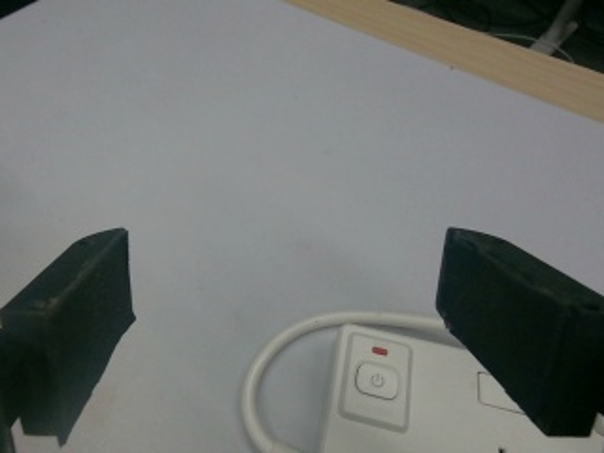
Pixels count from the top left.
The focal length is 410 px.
* **the power button at [376, 376] grasp width:** 1.3 cm
* **longest extent of the power button at [376, 376]:** 1.9 cm
